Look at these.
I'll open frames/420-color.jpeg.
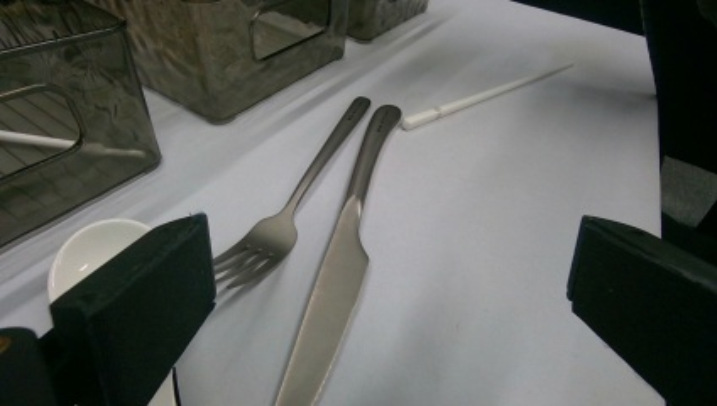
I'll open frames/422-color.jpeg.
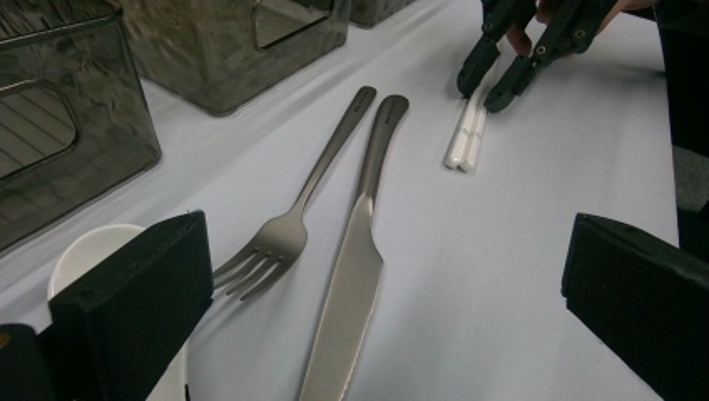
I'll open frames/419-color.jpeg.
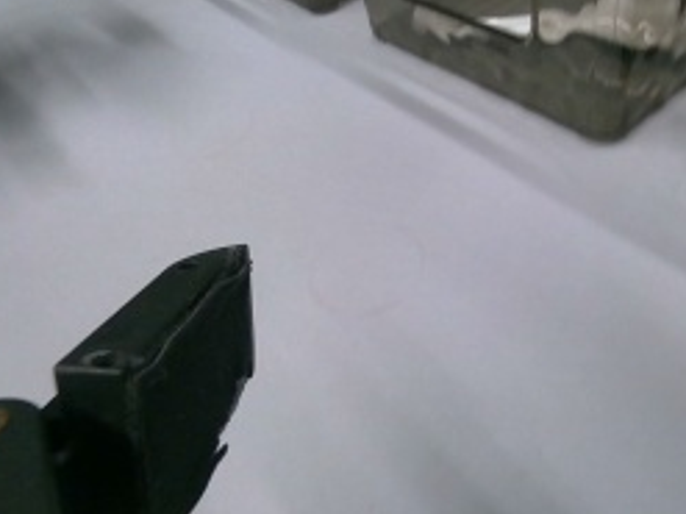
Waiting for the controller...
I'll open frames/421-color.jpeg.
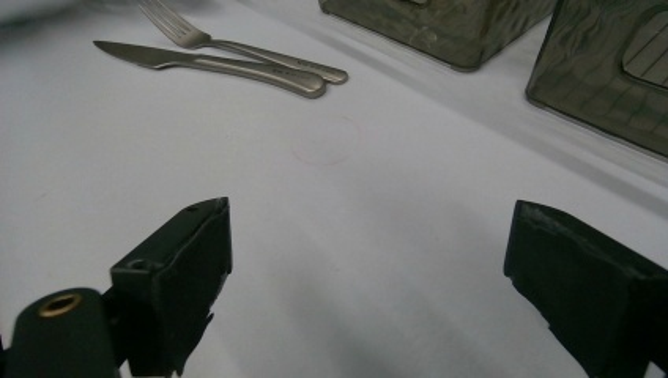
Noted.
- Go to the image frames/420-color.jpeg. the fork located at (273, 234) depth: 7.2 inches
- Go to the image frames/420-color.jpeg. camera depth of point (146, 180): 7.8 inches
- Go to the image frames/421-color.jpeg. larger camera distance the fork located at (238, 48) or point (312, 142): the fork located at (238, 48)
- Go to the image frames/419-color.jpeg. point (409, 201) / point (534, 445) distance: 3.9 inches
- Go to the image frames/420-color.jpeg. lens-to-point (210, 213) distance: 7.4 inches
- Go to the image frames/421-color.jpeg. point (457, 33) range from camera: 7.7 inches
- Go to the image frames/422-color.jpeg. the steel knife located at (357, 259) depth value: 6.6 inches
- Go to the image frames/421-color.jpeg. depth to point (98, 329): 2.0 inches
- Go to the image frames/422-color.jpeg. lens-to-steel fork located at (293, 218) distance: 7.1 inches
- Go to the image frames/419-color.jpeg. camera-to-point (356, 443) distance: 6.4 inches
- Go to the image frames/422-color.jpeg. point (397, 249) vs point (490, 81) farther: point (490, 81)
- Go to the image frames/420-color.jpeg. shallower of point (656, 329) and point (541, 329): point (656, 329)
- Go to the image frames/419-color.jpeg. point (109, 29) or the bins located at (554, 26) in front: the bins located at (554, 26)
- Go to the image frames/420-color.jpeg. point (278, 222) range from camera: 7.4 inches
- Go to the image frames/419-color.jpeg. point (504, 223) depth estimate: 7.8 inches
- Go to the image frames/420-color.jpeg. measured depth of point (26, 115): 8.6 inches
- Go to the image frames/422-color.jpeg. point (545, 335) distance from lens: 6.2 inches
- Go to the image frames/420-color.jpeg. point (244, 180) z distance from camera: 8.2 inches
